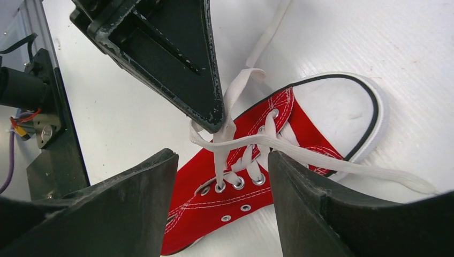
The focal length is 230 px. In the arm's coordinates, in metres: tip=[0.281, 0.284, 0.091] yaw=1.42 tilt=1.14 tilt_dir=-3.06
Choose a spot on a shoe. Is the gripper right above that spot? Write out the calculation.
Shoe: pixel (324, 115)
Going straight down, the gripper lands at: (231, 157)
Gap right in the image ≈ 0.061 m
Gap up in the image ≈ 0.031 m
Image right, in the arm's axes = (cos(yaw), sin(yaw)) = (cos(1.42), sin(1.42)) = (0.150, 0.989)
Image up, in the arm's axes = (-sin(yaw), cos(yaw)) = (-0.989, 0.150)
Move = gap right × image right + gap up × image up = 0.061 × (0.150, 0.989) + 0.031 × (-0.989, 0.150) = (-0.022, 0.065) m
New position = tip + move = (0.281, 0.284) + (-0.022, 0.065) = (0.259, 0.349) m
Distance to move = √((-0.022)² + 0.065²) = 0.069 m
Lined up (within 0.02 m)? 0.069 ≥ 0.02, so no
